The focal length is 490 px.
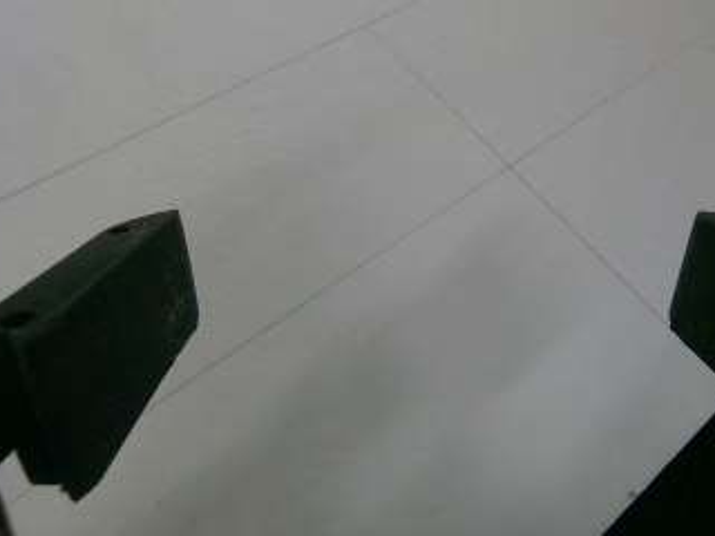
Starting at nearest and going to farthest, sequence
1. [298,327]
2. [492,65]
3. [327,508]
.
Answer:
[327,508]
[298,327]
[492,65]

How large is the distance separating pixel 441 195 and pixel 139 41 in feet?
0.463

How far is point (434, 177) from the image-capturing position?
18.0cm

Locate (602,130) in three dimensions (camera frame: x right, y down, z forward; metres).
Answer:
(0.100, -0.056, 0.188)

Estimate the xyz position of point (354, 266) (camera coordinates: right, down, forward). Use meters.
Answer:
(-0.001, 0.000, 0.165)

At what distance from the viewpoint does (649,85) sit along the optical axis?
19.7 cm

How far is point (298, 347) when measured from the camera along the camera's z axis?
0.155 metres

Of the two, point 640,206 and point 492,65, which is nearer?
point 640,206

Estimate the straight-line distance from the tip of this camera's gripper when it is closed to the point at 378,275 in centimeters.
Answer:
5.8

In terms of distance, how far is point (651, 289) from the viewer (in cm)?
16.0

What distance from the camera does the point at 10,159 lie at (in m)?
0.184

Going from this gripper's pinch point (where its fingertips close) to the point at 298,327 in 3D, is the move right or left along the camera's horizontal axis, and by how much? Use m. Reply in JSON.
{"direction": "left", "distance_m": 0.033}

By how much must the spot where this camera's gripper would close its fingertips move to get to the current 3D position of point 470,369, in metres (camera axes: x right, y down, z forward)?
(0.021, 0.037, 0.044)

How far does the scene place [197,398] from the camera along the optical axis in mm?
149

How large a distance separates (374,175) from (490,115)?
0.184 feet

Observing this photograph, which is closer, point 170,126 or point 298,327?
point 298,327

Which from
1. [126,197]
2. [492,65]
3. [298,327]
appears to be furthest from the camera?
[492,65]

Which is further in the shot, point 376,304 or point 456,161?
point 456,161

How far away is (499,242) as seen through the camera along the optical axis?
0.554 ft

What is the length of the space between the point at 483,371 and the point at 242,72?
150 mm

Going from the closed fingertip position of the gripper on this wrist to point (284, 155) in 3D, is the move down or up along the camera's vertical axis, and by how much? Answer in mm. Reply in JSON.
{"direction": "up", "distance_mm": 38}

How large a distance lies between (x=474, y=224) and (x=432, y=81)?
0.225ft

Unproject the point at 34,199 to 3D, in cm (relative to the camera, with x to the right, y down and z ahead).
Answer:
(-11.1, -2.3, 17.7)

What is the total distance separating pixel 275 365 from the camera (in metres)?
0.152

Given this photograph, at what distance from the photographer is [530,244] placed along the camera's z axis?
16.8 cm

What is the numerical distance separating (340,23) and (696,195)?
0.535 ft

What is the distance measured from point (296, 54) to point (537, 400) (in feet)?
0.540
